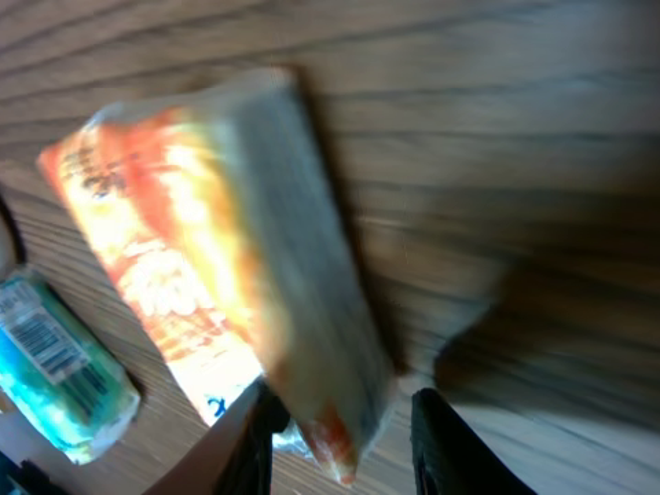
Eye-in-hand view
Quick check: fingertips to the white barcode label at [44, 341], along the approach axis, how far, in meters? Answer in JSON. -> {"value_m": 0.073}
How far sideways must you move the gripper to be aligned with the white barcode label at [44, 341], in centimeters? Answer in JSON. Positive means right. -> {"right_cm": -12.5}
